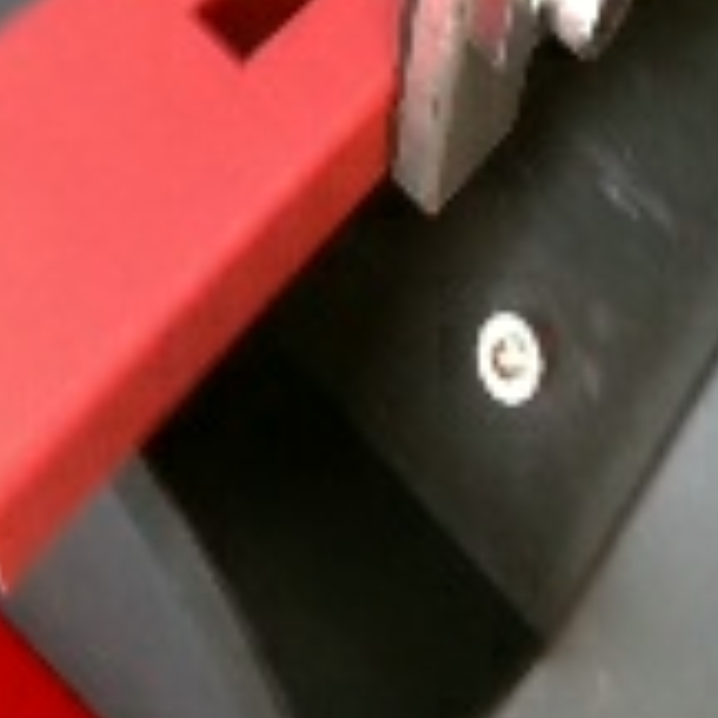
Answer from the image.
the point at column 156, row 149 or the point at column 495, row 488 in front = The point at column 156, row 149
shallower of the point at column 375, row 156 and the point at column 455, row 275 = The point at column 375, row 156
the point at column 481, row 83/the point at column 388, row 255 farther from lens = The point at column 388, row 255
